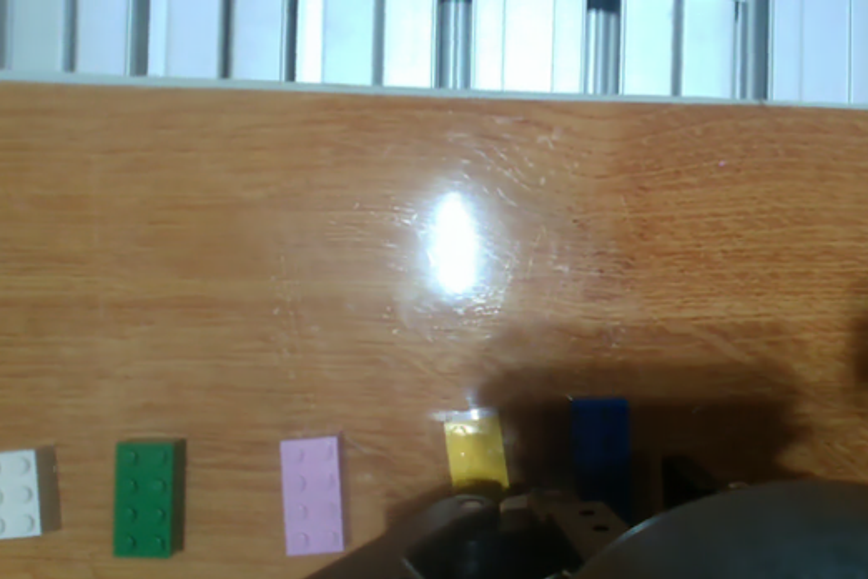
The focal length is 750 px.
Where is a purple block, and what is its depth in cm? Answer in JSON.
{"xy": [306, 455], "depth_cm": 21.3}
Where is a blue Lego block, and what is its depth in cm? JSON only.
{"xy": [602, 413], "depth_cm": 21.5}
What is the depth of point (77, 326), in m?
0.222
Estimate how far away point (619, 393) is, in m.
0.223
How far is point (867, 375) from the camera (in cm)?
22.4
